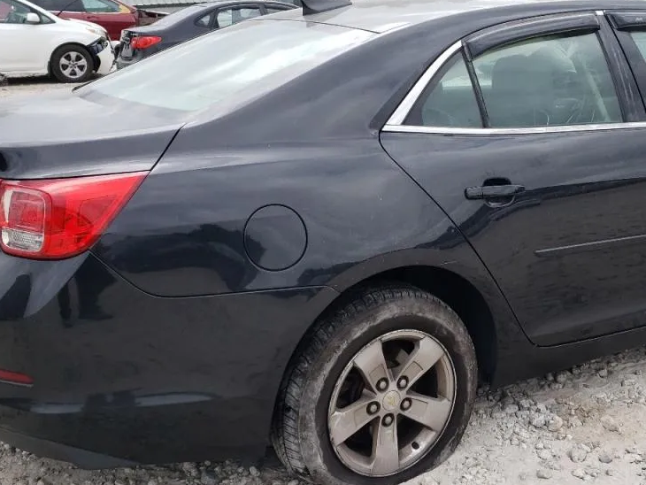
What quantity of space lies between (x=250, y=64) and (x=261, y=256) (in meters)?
0.90

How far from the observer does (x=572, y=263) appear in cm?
314

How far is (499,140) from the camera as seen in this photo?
9.97 feet

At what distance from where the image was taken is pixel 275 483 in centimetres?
313

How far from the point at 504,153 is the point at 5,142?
60.2 inches

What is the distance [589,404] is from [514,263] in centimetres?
85

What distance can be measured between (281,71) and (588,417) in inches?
67.6

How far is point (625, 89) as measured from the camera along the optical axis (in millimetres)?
3340

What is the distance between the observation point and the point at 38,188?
99.9 inches

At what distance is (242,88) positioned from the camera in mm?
2965

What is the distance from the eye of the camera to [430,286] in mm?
3005

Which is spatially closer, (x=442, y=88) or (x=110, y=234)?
(x=110, y=234)

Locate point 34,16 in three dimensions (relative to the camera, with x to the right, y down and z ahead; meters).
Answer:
(-4.85, -3.84, 15.98)

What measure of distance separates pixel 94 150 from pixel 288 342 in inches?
30.1

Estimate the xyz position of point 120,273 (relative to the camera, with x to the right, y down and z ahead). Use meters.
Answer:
(-0.53, 0.08, 2.51)

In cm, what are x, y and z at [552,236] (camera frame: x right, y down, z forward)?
(78, -2, 307)

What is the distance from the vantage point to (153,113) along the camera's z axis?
295 cm

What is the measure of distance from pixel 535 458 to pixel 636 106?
1.34 m

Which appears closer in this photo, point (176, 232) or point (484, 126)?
point (176, 232)

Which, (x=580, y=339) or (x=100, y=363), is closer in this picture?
(x=100, y=363)

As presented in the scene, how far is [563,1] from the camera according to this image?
3.38 m
